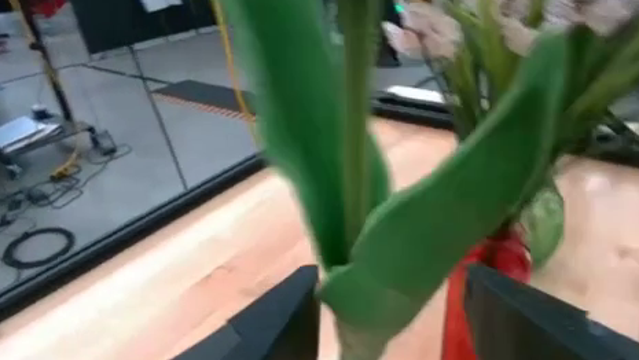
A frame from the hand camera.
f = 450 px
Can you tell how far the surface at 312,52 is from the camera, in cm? 9.4 cm
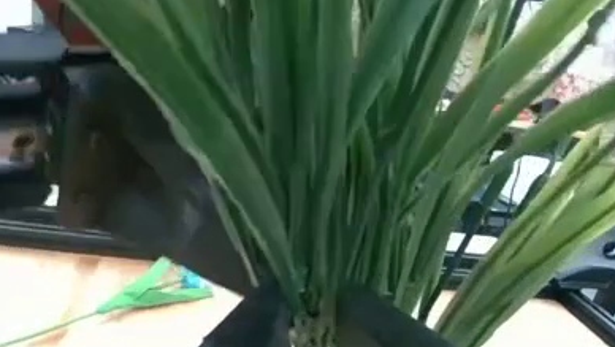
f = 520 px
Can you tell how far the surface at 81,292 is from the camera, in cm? 44.5 cm
